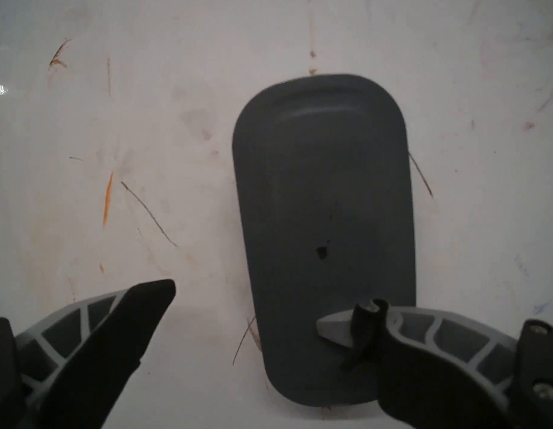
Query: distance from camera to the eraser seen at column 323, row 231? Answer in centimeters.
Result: 9.7 cm.
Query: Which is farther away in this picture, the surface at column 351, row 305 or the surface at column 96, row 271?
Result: The surface at column 96, row 271.
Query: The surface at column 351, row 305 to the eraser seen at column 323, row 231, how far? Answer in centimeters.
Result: 2.8 cm.
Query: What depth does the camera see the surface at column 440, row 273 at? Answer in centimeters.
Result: 12.3 cm.
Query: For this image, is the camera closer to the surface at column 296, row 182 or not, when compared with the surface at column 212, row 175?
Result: Yes.
